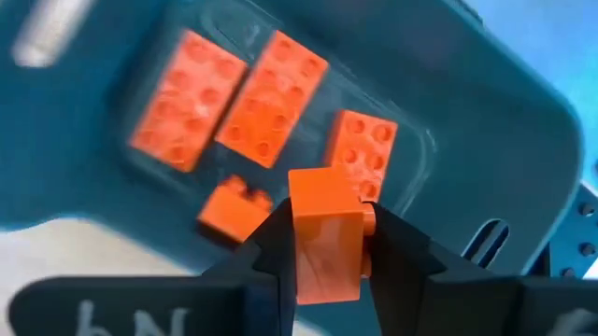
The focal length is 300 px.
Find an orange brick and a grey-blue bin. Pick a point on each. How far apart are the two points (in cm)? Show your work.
Orange brick: at (325, 232), depth ≈ 8.5 cm
Grey-blue bin: at (486, 121), depth ≈ 16.3 cm
Offset across the image ≈ 10.4 cm
Depth offset = 16.3 - 8.5 = 7.8 cm
Straight-line distance = √(offset across the image² + depth offset²) = √(10.4² + 7.8²) = 13.0 cm
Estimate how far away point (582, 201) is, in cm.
21.3
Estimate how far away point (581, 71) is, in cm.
22.1
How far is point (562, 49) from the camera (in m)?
0.216
